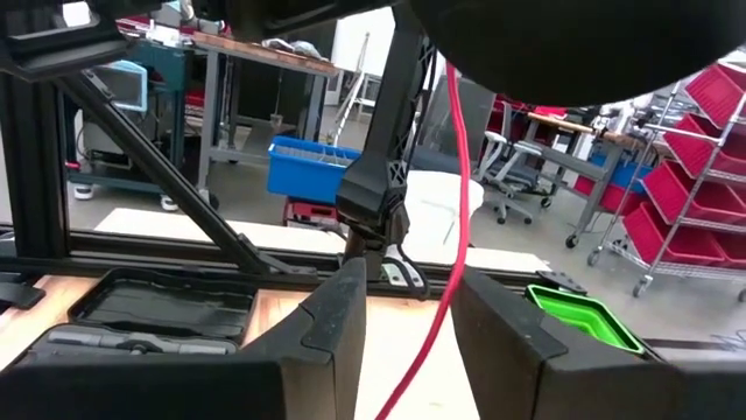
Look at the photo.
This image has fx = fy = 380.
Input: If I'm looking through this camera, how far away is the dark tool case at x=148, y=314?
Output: 379 mm
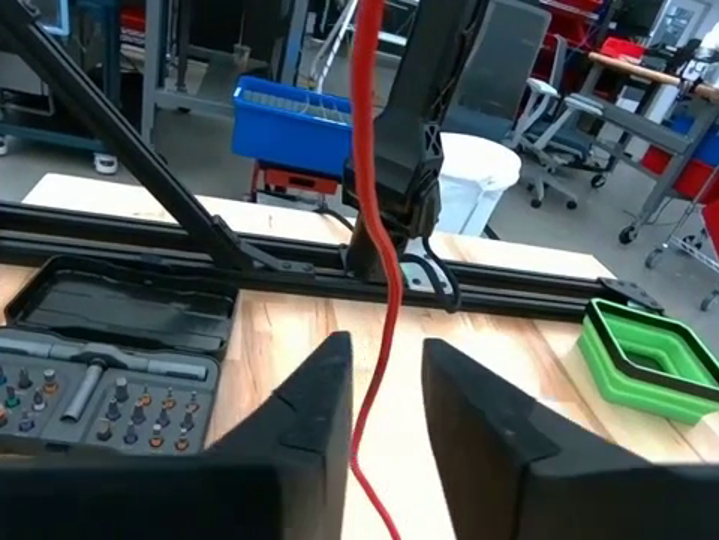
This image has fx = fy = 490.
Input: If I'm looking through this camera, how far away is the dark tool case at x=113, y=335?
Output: 346 mm
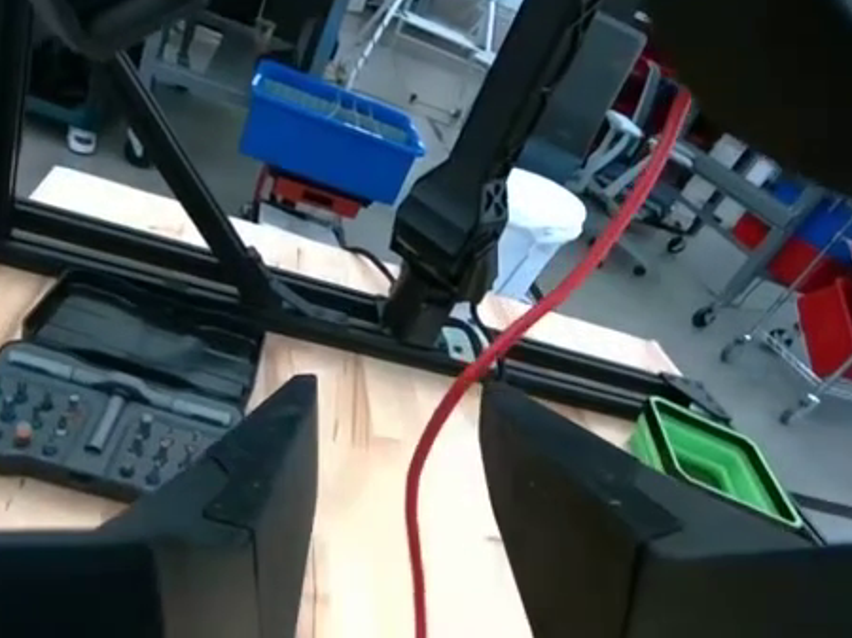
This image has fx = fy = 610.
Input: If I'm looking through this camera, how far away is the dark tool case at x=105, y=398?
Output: 375 mm
